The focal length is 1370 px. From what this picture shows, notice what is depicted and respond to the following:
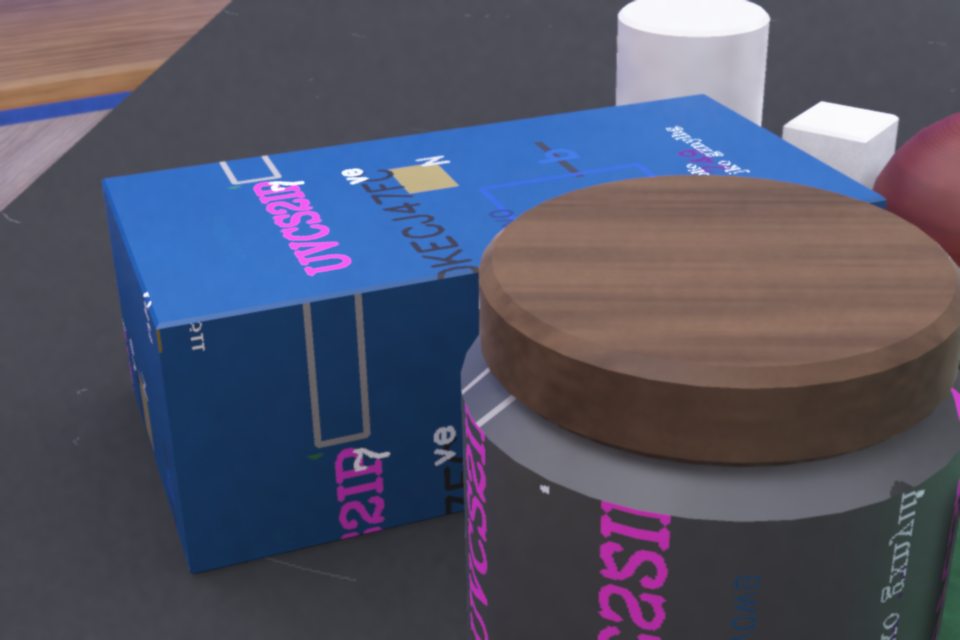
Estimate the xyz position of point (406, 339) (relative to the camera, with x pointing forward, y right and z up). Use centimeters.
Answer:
(28.3, -1.5, -0.4)

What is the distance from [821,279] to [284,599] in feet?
0.461

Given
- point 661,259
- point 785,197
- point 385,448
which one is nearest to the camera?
point 661,259

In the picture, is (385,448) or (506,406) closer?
(506,406)

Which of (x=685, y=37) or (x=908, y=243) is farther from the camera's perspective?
(x=685, y=37)

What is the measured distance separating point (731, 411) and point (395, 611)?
4.96 inches

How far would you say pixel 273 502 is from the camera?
0.947ft

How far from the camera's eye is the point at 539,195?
318mm

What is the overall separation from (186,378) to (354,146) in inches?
4.00

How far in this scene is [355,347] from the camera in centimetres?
28.0

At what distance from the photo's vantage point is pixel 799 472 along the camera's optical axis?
0.178 metres

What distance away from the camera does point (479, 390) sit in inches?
7.99

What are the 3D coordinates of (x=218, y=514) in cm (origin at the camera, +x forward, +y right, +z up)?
(28.5, -5.5, -4.1)

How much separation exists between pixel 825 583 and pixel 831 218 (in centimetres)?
6.0

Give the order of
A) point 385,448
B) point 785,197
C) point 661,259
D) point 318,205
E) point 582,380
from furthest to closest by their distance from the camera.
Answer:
point 318,205
point 385,448
point 785,197
point 661,259
point 582,380

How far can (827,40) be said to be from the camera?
0.645 m

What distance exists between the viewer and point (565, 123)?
363mm

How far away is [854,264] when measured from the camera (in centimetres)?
19.8

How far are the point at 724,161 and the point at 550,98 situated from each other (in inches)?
9.72

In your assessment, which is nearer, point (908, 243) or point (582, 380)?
point (582, 380)

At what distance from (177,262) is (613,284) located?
0.413 feet

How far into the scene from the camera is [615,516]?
181 millimetres

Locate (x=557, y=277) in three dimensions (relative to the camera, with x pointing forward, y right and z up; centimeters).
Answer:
(19.6, 1.1, 0.6)
